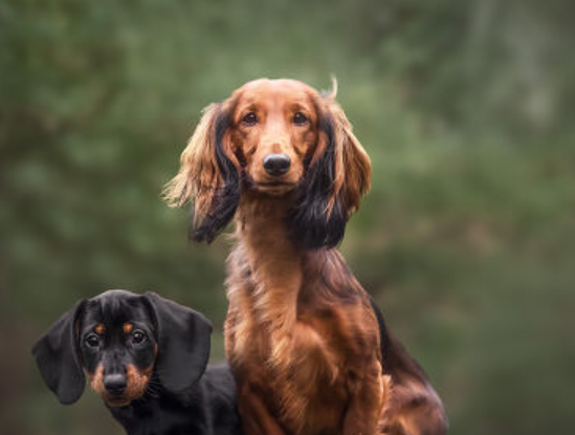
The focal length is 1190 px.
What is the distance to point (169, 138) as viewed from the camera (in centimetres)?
1114

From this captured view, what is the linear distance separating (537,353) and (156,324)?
14.9m

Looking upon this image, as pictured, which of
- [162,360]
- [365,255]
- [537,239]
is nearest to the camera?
[162,360]

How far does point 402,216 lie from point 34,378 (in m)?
5.34

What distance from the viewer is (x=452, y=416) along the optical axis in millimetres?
19595

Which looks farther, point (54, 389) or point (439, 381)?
point (439, 381)

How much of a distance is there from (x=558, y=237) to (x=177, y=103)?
22.9ft

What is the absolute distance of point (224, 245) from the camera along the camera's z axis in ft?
41.7

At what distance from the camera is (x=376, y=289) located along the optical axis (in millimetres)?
14484

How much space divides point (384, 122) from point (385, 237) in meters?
2.48

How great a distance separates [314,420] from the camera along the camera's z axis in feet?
16.3

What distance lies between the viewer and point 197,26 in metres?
11.6

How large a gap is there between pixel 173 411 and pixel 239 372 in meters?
0.32

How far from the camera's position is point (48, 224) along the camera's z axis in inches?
466

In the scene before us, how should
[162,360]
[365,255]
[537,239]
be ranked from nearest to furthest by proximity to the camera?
[162,360]
[365,255]
[537,239]

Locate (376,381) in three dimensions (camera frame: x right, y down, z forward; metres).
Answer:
(0.36, 0.67, 4.88)

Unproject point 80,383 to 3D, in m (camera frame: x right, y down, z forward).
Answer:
(-0.83, 0.66, 4.76)

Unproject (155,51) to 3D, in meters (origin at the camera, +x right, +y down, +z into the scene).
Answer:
(-1.23, -1.54, 11.08)

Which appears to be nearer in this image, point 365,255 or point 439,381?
point 365,255

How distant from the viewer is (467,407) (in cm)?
1928

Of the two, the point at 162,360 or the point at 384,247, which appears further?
the point at 384,247

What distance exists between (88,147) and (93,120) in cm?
29

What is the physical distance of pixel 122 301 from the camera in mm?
4697
